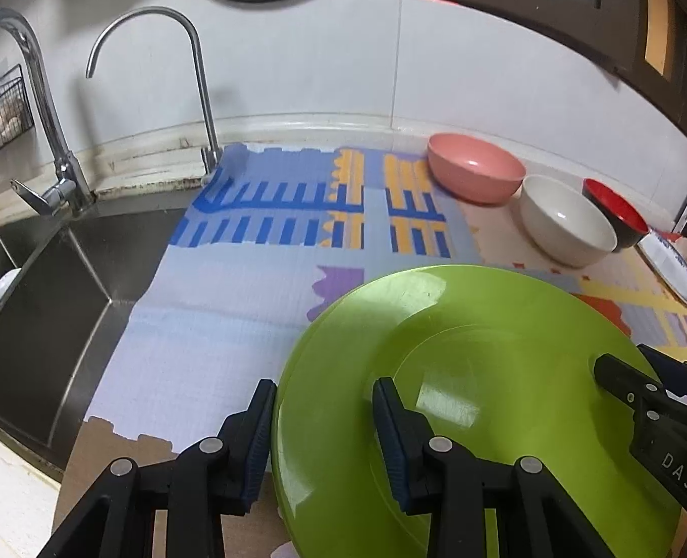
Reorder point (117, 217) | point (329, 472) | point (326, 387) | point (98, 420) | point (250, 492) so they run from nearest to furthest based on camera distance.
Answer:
point (250, 492) → point (329, 472) → point (326, 387) → point (98, 420) → point (117, 217)

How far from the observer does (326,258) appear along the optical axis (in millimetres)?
259

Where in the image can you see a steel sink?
(25, 289)

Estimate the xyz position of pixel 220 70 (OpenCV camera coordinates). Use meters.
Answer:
(-0.159, -0.287, 0.328)

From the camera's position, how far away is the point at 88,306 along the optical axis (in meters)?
0.403

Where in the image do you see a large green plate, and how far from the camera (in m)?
(480, 359), 0.148 m

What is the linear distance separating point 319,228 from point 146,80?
363mm

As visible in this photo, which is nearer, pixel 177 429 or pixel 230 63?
pixel 177 429

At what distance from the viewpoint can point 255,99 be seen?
14.31 inches

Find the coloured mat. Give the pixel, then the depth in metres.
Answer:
(238, 309), 0.217 metres

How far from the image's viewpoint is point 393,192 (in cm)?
34.2

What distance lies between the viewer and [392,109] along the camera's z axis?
14.71 inches

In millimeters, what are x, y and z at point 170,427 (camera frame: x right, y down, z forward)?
(-104, 88, 150)

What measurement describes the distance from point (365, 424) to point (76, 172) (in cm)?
52.0

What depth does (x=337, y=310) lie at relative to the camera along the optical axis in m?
0.140

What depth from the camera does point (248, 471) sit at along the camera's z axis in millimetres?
67

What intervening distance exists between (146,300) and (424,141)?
0.383m

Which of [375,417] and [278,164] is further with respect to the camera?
[278,164]

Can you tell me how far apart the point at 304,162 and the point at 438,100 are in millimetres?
203

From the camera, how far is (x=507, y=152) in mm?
348
